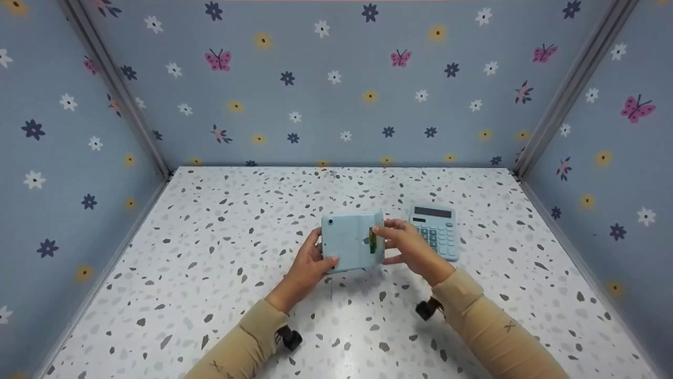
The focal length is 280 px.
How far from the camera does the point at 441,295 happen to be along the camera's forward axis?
475mm

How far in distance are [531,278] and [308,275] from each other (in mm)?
523

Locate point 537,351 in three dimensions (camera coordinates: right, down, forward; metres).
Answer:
(0.287, 0.234, 0.410)

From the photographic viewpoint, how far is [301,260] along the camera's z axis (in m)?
0.52

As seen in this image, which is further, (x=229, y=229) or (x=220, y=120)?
(x=220, y=120)

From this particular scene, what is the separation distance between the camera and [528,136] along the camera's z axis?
0.88m

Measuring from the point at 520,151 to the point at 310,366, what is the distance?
0.90 meters

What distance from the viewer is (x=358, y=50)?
2.293 feet

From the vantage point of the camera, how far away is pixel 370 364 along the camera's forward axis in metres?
0.51

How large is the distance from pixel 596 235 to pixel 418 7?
720mm

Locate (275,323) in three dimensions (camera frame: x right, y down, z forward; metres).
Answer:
(-0.117, 0.222, 0.471)

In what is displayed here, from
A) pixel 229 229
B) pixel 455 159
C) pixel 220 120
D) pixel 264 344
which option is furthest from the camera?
pixel 455 159

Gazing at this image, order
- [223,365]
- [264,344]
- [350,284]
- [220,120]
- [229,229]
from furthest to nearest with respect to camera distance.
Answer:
[220,120] > [229,229] > [350,284] > [264,344] > [223,365]

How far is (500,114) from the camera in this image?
0.83 m

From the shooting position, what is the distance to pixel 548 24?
66.7 cm

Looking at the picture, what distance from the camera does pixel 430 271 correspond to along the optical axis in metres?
0.49

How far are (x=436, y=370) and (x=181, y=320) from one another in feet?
1.66

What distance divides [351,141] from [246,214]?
0.38 m

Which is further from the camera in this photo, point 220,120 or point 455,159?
point 455,159

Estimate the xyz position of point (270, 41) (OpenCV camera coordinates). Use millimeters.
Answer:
(-180, -371, 680)

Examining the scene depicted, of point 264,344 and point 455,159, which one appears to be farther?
point 455,159

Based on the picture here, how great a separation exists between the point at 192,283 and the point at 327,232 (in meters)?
0.34

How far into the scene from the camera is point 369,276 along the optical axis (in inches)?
25.16
